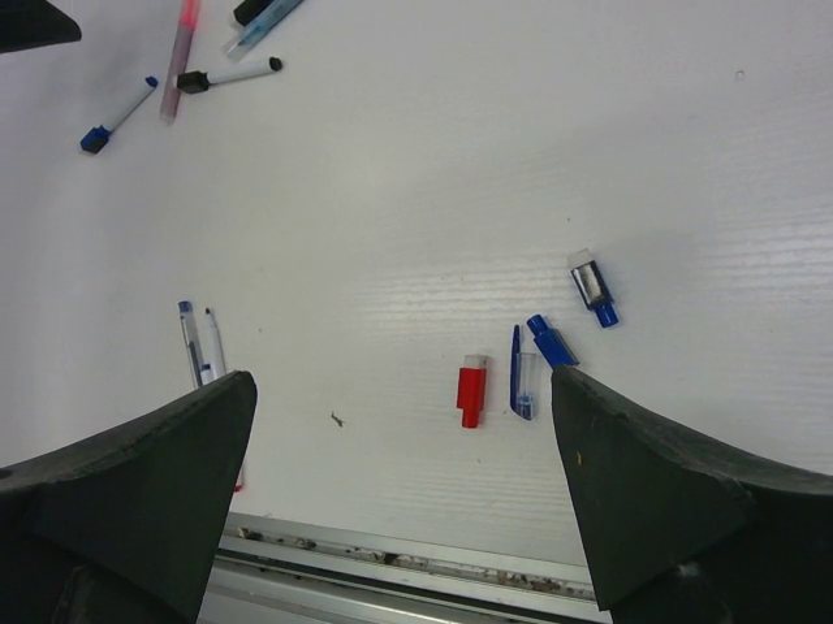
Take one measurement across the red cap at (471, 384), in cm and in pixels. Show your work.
True span: about 4.0 cm
Edge pixels: (468, 426), (474, 355)
Apparent span = sqrt((474 - 468)^2 + (426 - 355)^2) = 71 px
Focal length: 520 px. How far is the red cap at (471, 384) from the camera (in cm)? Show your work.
Distance from the camera = focal length * true span / apparent span = 520 * 4.0 / 71 = 29.3 cm
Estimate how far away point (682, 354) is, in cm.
24.4
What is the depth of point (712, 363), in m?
0.238
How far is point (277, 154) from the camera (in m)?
0.377
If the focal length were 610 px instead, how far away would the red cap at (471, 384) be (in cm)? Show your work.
Distance from the camera = focal length * true span / apparent span = 610 * 4.0 / 71 = 34.4 cm
